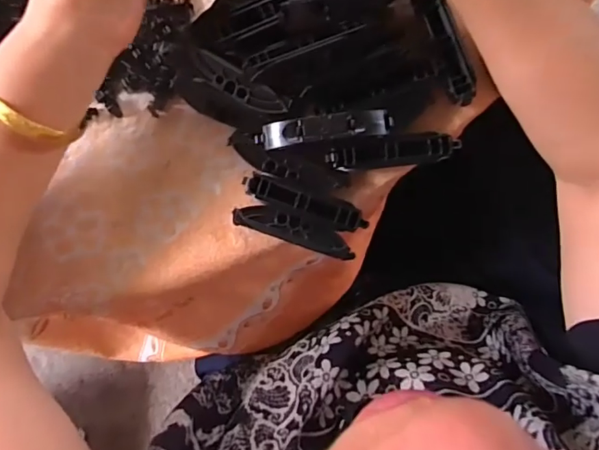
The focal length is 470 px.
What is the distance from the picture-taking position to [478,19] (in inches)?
10.39

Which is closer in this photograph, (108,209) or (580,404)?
(580,404)

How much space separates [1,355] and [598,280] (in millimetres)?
364

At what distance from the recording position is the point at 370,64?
28.6 cm

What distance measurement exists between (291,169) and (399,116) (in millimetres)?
76

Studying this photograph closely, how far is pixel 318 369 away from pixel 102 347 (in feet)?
0.904

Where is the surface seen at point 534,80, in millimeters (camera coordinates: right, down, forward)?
(140, -86, 277)

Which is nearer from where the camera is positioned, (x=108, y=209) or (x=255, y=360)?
(x=108, y=209)

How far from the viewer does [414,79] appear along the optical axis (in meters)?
0.287

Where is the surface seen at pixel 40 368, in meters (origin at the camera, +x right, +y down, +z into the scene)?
(-0.580, 0.319, 1.051)

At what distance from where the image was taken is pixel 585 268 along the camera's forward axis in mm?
304

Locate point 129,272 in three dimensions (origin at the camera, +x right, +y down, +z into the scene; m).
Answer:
(-0.114, 0.031, 0.312)

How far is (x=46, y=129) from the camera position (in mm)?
242

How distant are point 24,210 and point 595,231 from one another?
0.350m

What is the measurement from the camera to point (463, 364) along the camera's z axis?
329mm

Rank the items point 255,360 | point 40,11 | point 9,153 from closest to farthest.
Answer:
1. point 40,11
2. point 9,153
3. point 255,360

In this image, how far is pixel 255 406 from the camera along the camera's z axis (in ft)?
0.980

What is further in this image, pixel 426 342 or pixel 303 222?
pixel 426 342

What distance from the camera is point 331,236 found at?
299 mm

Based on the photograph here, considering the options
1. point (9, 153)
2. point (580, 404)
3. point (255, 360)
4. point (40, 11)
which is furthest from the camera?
point (255, 360)

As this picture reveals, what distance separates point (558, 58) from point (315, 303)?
0.835 ft

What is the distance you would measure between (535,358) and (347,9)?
0.235 meters

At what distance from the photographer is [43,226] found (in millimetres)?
313
